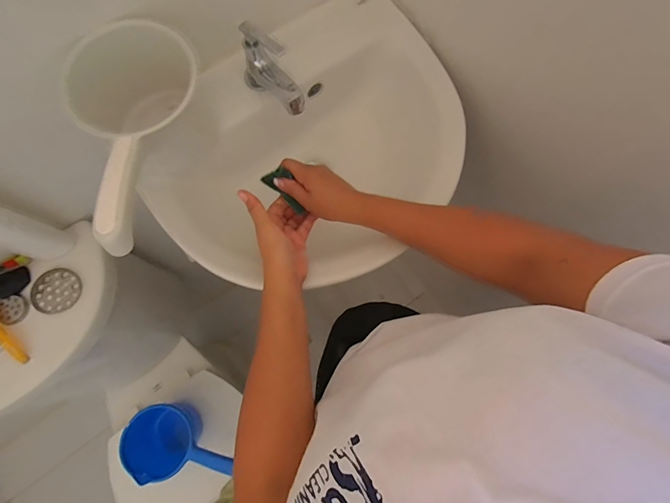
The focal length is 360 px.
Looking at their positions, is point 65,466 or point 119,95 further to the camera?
point 65,466

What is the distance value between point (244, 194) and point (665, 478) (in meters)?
0.40

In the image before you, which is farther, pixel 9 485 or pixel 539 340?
pixel 9 485

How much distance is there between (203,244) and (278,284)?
148 mm

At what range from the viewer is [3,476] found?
1203 millimetres

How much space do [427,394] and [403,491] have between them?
0.195 feet

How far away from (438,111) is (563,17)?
0.585 feet

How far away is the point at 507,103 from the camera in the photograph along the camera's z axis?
19.99 inches

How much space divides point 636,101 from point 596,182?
105 mm

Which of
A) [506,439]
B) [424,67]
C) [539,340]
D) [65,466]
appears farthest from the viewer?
[65,466]

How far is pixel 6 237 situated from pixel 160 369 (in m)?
0.54

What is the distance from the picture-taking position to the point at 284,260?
0.41 meters

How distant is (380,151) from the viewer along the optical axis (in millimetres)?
589

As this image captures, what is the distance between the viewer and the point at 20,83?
1.741ft

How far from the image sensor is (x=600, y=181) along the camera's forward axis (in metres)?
0.45

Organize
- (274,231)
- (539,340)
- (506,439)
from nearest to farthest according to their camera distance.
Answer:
(506,439) < (539,340) < (274,231)

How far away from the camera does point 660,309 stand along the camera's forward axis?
0.22 m

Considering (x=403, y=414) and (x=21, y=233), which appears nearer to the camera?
(x=403, y=414)

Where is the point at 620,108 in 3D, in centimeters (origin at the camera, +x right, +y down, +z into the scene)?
(30.9, -15.4, 39.1)

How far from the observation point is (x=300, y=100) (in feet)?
1.50

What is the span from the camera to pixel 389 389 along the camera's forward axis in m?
0.25

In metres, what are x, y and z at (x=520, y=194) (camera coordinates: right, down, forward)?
(0.279, -0.086, 0.544)

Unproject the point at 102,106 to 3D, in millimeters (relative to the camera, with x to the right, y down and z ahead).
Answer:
(-271, -169, 421)
